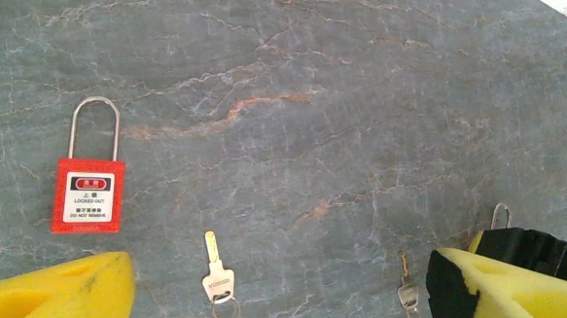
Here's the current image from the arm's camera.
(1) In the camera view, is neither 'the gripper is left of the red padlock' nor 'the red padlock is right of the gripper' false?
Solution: no
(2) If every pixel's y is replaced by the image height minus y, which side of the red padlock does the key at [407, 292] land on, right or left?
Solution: right
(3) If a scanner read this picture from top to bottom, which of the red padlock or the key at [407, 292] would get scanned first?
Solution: the red padlock
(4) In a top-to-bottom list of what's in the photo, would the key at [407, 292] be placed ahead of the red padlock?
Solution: no
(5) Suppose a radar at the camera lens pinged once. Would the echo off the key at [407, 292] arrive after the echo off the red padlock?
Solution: yes
